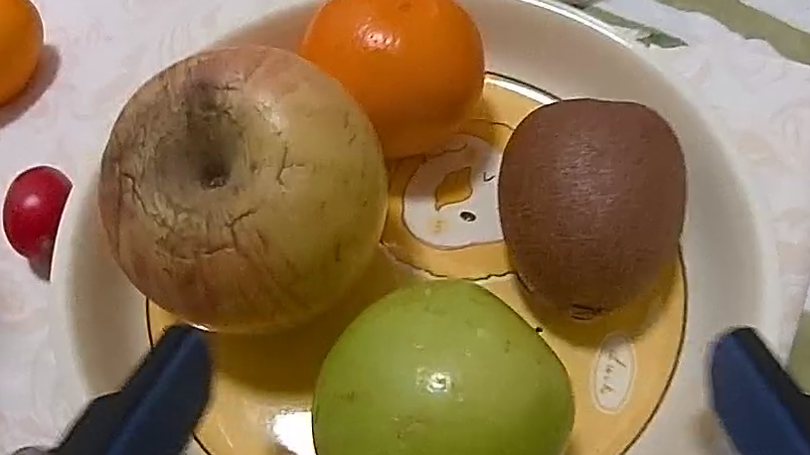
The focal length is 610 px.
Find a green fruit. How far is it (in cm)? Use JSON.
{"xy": [441, 405], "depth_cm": 10.5}
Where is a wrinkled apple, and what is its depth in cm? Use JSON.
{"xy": [243, 187], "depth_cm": 12.2}
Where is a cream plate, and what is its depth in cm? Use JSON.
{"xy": [718, 215], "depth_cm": 16.8}
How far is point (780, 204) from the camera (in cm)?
18.9
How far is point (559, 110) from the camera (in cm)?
17.0
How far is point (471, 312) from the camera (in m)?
0.12
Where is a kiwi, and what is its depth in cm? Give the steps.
Pixel: (595, 207)
Edges: (499, 208), (685, 208)
Apparent size = 685 - 499 = 186 px
Physical size ~ 5.0 cm
Distance from the camera = focal length * physical size / apparent size = 610 * 5.0 / 186 = 16.4 cm
